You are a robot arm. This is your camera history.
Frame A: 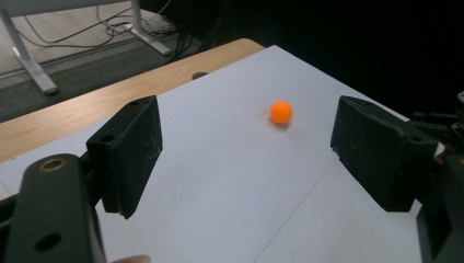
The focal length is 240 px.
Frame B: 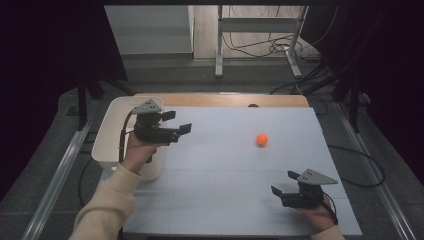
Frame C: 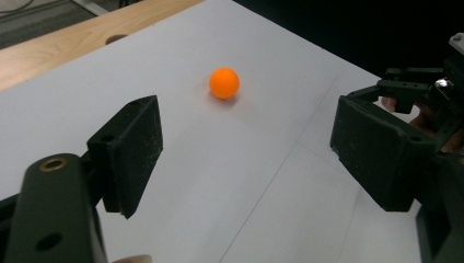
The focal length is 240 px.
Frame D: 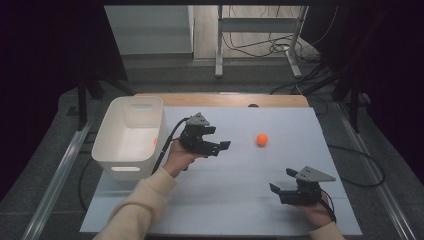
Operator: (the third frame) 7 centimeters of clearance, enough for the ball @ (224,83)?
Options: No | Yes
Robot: Yes
